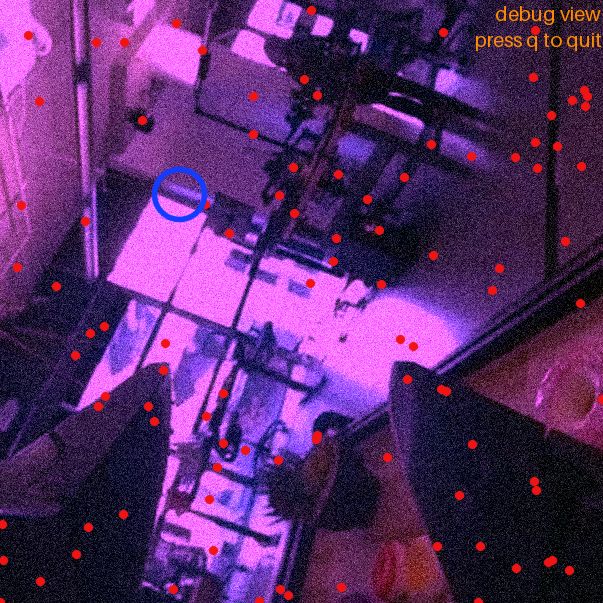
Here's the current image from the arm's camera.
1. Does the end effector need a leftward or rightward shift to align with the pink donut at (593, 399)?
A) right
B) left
A)
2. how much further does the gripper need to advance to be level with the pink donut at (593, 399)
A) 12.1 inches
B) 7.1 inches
B)
